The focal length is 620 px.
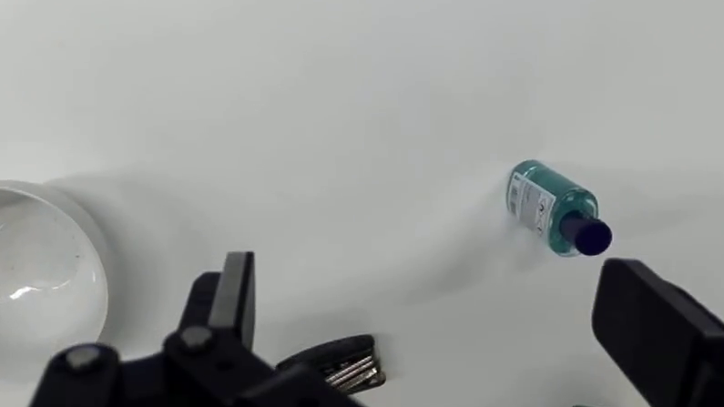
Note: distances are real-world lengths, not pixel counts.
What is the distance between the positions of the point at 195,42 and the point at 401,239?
0.227 meters

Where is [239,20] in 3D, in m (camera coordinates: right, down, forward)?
(-0.092, -0.136, 0.459)

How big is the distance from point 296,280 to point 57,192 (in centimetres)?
20.2

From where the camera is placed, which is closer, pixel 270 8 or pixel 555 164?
pixel 270 8

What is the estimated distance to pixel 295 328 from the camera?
53.6 centimetres

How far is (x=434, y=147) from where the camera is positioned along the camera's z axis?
0.504m

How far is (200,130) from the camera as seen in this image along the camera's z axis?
0.477m

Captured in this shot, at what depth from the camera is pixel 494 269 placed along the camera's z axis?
541mm

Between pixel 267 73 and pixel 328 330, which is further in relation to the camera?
pixel 328 330

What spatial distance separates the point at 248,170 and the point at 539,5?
0.252 meters

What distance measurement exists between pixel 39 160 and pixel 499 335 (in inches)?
16.21

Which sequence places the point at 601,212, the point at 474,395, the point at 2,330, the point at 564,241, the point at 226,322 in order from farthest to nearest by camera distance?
the point at 474,395 > the point at 601,212 > the point at 2,330 > the point at 564,241 > the point at 226,322

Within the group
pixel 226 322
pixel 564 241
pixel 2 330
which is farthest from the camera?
pixel 2 330

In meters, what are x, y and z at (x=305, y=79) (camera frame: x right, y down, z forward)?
(-0.044, -0.095, 0.477)

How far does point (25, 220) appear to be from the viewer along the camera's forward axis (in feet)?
1.544

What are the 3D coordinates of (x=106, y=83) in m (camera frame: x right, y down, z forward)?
(-0.195, -0.092, 0.458)

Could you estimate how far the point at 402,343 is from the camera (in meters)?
0.552

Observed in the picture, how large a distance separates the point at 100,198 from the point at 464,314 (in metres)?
0.321

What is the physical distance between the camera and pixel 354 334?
544 millimetres

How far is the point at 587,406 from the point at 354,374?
22.1 centimetres

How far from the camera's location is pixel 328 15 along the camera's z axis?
46.7cm

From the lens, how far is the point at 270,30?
463 mm

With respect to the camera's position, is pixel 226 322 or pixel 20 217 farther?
pixel 20 217
